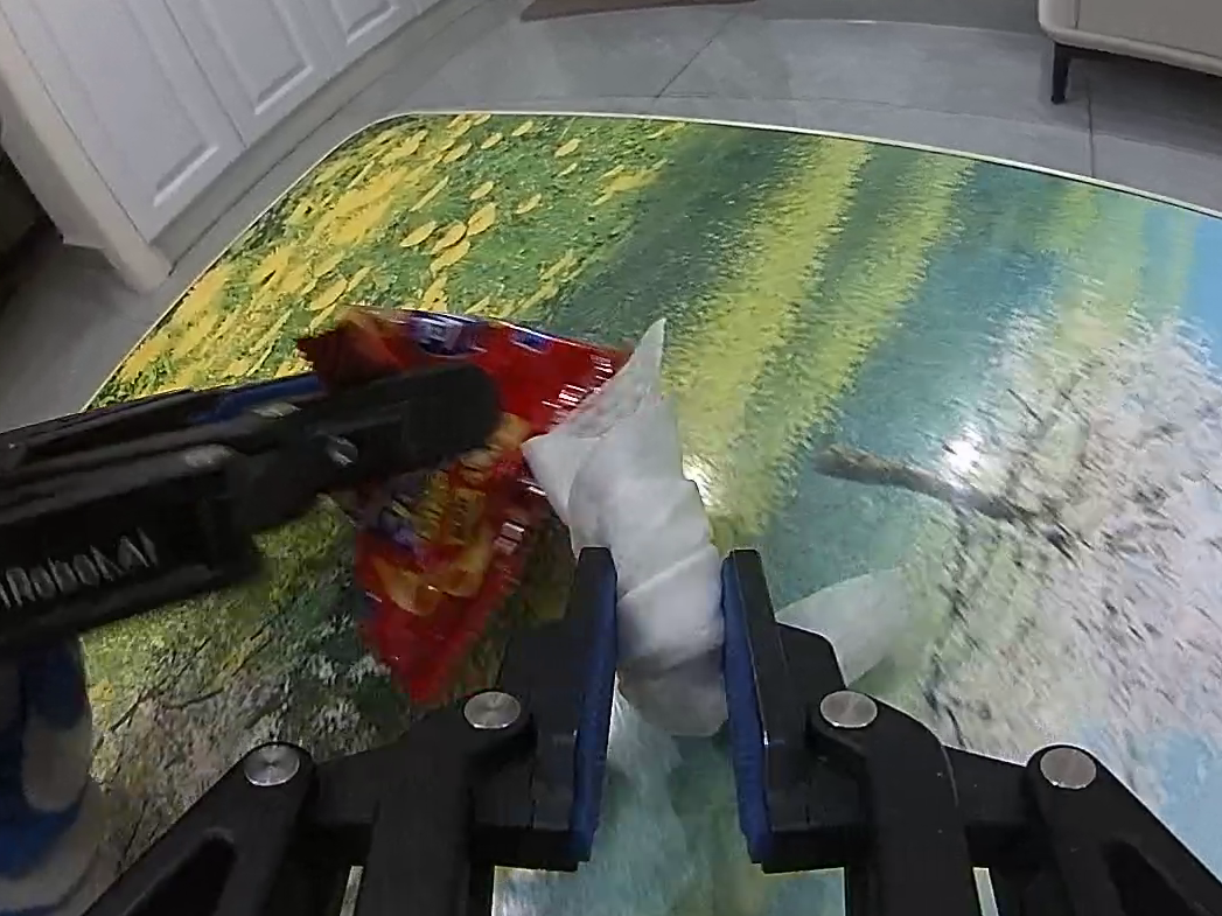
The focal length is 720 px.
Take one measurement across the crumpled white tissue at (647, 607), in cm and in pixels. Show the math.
Physical span ≈ 6.4 cm
Endpoints: (596, 391), (678, 736)
Span in the image = √((678 - 596)² + (736 - 391)²) = 355 px
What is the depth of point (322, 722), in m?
0.145
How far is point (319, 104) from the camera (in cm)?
172.1
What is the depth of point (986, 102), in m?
1.058
